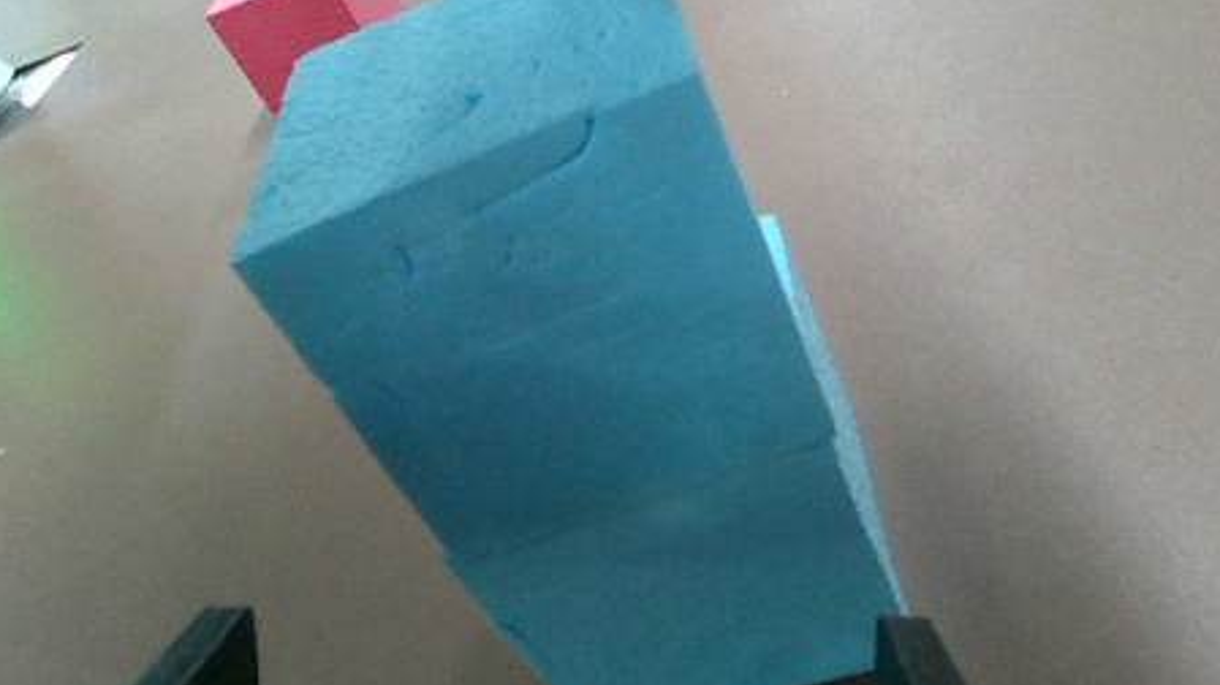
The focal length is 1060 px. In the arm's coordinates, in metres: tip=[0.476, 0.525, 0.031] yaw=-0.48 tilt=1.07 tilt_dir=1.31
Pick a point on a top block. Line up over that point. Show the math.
Top block: at (506, 210)
Going straight down, the gripper lands at: (576, 637)
Error right in the picture: about 0.024 m, ignoring height (the point only appears left of the landing spot because of the viewpoint)
Error up in the picture: about 0.007 m
Picture right, in the arm's axes = (cos(yaw), sin(yaw)) = (cos(-0.48), sin(-0.48)) = (0.887, -0.462)
Picture up, in the arm's axes = (-sin(yaw), cos(yaw)) = (0.462, 0.887)
Move = error right * picture right + error up * picture up = 0.024 * (0.887, -0.462) + 0.007 * (0.462, 0.887) = (0.025, -0.005) m
New position = tip + move = (0.476, 0.525) + (0.025, -0.005) = (0.501, 0.520) m
Length of the move = sqrt(0.025^2 + (-0.005)^2) = 0.025 m
Lined up before moving (within 0.02 m)? 0.025 >= 0.02, so no
